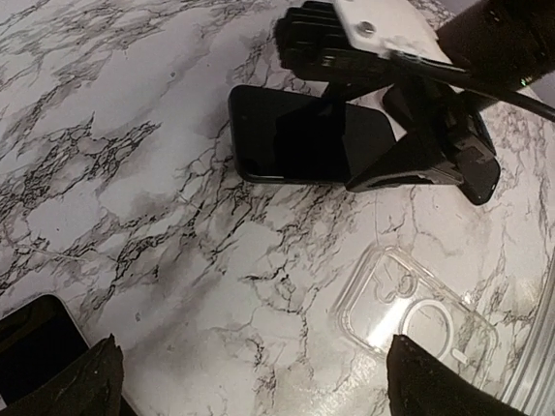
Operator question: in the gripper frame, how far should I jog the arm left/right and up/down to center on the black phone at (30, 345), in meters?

0.135 m to the left, 0.062 m down

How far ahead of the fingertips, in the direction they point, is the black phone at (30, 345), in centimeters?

Approx. 3.6 cm

